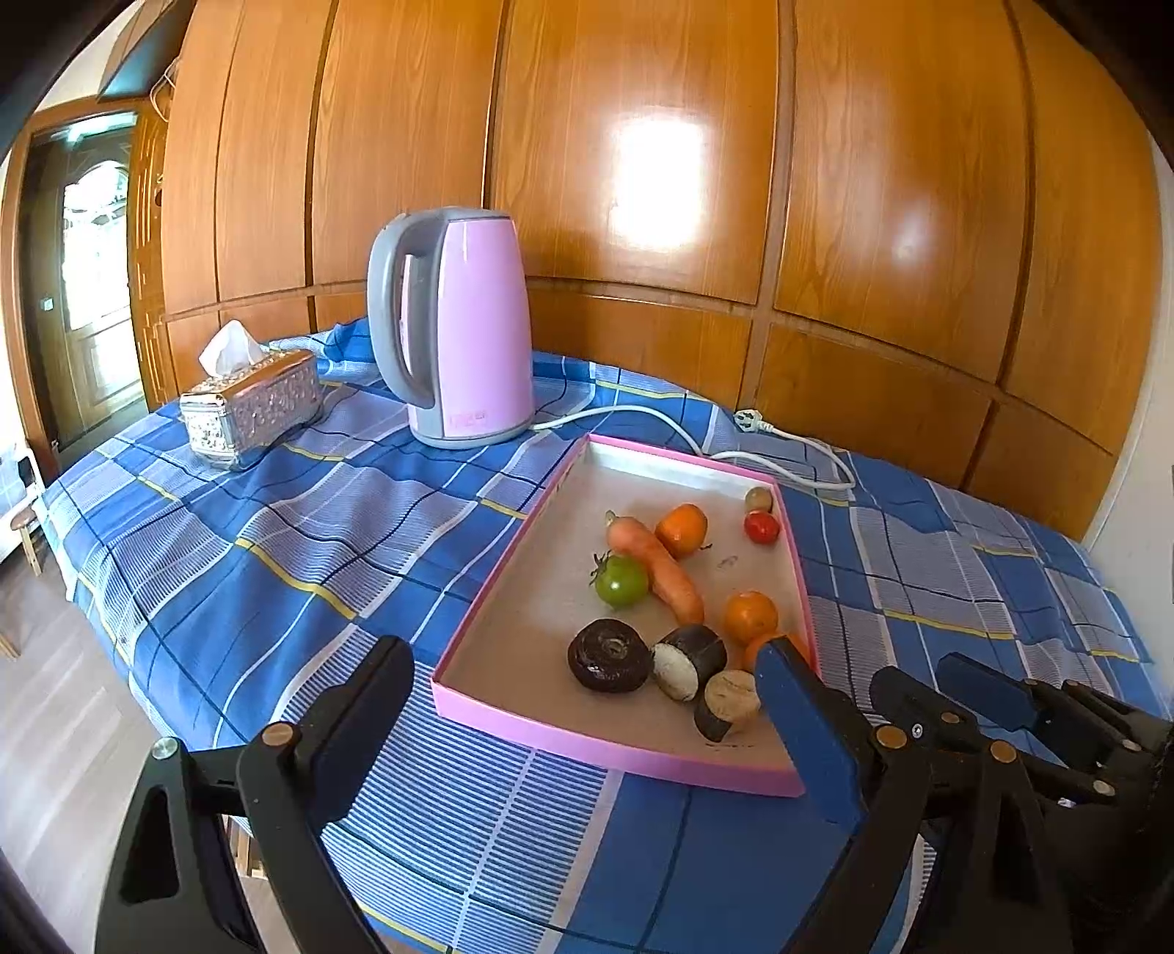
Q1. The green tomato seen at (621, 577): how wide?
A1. My estimate is 3.5 centimetres.

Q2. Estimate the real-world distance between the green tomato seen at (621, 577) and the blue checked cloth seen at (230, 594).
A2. Close to 27.5 centimetres.

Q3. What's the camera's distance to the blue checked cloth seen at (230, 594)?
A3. Looks like 24.4 centimetres.

